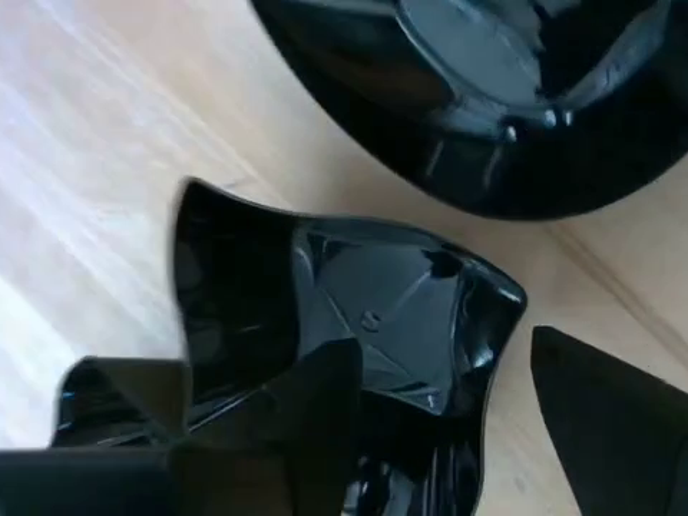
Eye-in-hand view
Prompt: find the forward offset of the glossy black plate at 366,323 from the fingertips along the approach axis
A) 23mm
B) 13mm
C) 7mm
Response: A)

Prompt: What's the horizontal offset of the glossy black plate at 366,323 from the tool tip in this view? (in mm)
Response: 20mm to the left

